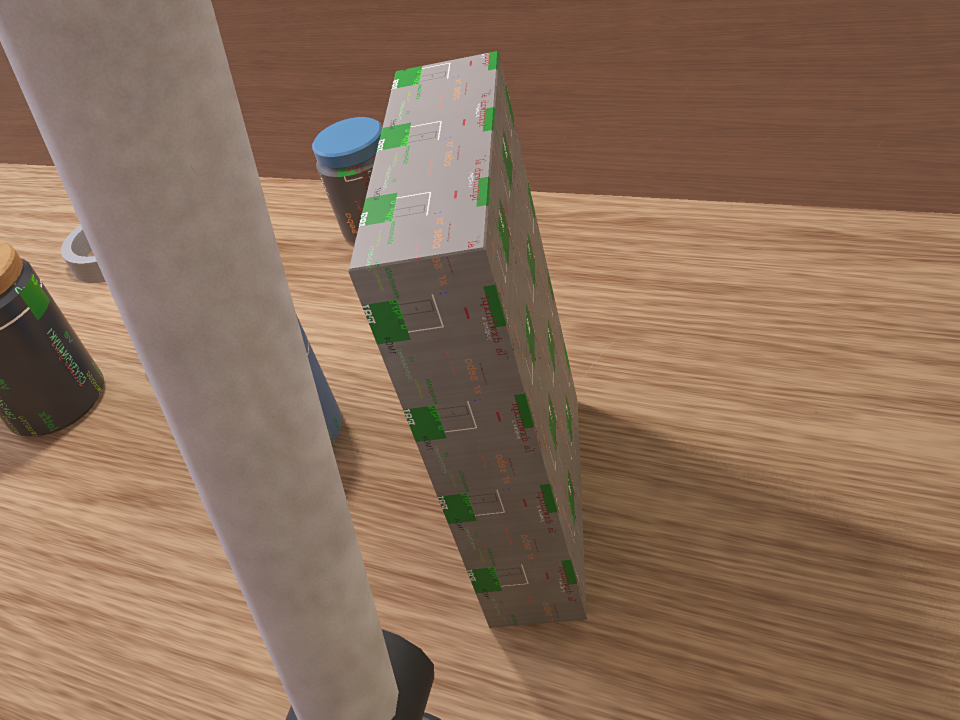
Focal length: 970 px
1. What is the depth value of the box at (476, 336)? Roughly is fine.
40 cm from the camera.
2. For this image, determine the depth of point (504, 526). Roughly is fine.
I'd estimate 49 cm.
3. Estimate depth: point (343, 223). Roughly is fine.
The depth is 86 cm.
